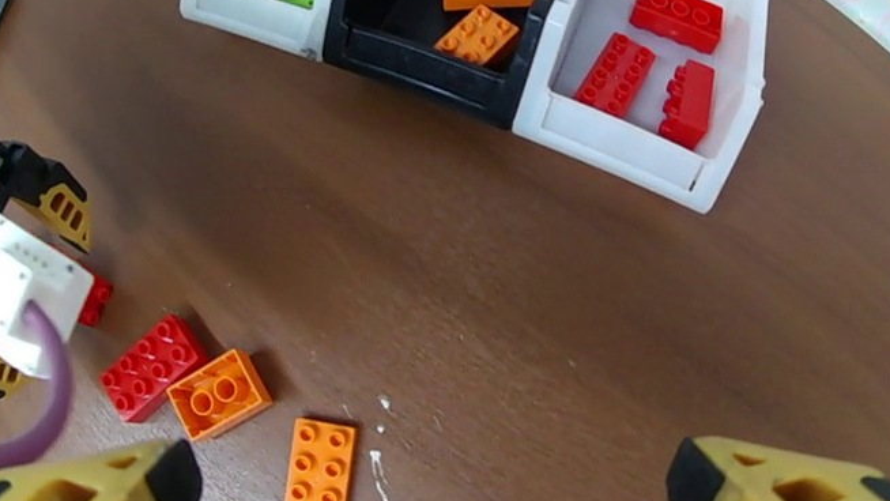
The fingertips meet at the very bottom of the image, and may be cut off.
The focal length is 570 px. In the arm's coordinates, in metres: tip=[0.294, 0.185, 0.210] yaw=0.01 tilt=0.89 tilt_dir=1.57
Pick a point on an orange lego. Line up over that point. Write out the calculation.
Orange lego: at (221, 396)
Going straight down, the gripper lands at: (447, 446)
Error right in the image: about -0.117 m
Error up in the image: about 0.020 m
Image right, in the arm's axes = (cos(yaw), sin(yaw)) = (cos(0.01), sin(0.01)) = (1.000, 0.010)
Image up, in the arm's axes = (-sin(yaw), cos(yaw)) = (-0.010, 1.000)
Move = error right * image right + error up * image up = -0.117 * (1.000, 0.010) + 0.020 * (-0.010, 1.000) = (-0.117, 0.019) m
Goal = tip + move = (0.294, 0.185) + (-0.117, 0.019) = (0.177, 0.204) m
Length of the move = sqrt((-0.117)^2 + 0.019^2) = 0.119 m
Lined up before the move (within 0.02 m)? 0.119 >= 0.02, so no
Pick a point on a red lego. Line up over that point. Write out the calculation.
Red lego: at (666, 11)
Going straight down, the gripper lands at: (447, 446)
Error right in the image: about 0.150 m
Error up in the image: about 0.265 m
Image right, in the arm's axes = (cos(yaw), sin(yaw)) = (cos(0.01), sin(0.01)) = (1.000, 0.010)
Image up, in the arm's axes = (-sin(yaw), cos(yaw)) = (-0.010, 1.000)
Move = error right * image right + error up * image up = 0.150 * (1.000, 0.010) + 0.265 * (-0.010, 1.000) = (0.147, 0.267) m
Goal = tip + move = (0.294, 0.185) + (0.147, 0.267) = (0.441, 0.452) m
Length of the move = sqrt(0.147^2 + 0.267^2) = 0.305 m
Lined up before the move (within 0.02 m)? 0.305 >= 0.02, so no
